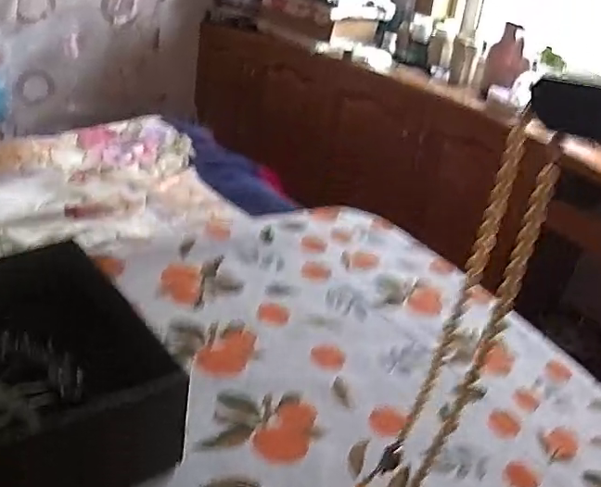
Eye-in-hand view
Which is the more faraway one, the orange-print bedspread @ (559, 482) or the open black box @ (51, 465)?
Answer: the orange-print bedspread
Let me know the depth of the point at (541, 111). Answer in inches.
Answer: 6.3 in
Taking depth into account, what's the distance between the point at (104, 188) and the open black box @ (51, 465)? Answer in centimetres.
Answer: 106.6 cm
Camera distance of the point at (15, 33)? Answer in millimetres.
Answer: 1769 mm
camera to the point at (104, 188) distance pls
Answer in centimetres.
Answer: 117.9 cm
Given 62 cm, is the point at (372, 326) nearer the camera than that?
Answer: yes
